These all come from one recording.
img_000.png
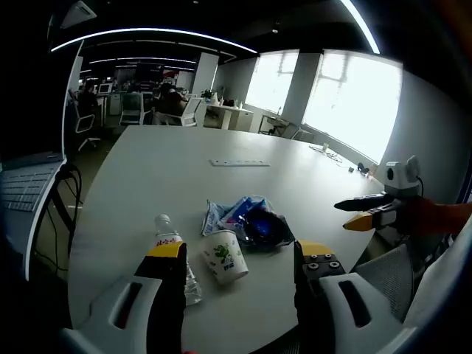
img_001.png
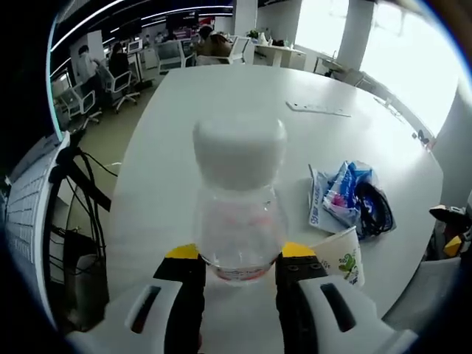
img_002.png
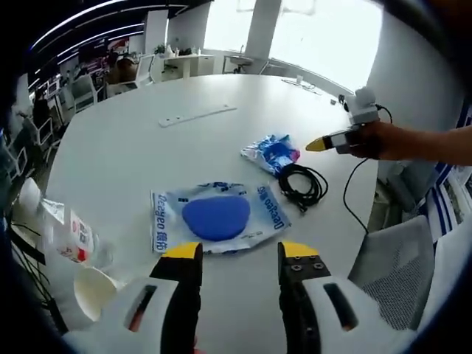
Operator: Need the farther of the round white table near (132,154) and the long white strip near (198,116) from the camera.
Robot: The long white strip
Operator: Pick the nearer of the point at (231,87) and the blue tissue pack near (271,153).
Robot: The blue tissue pack near (271,153)
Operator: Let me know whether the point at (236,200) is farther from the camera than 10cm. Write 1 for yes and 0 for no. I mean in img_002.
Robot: 1
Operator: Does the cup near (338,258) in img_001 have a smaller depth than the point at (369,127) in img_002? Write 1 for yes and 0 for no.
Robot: 1
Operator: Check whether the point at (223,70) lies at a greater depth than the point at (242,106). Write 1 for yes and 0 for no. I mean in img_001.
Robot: 1
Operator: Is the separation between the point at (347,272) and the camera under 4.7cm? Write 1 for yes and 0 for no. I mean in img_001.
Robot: 0
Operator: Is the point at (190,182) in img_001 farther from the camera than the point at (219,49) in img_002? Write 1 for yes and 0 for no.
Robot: 0
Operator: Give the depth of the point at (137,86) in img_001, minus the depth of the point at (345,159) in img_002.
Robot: 178.3cm
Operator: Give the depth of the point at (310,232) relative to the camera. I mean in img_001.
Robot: Around 19.9cm
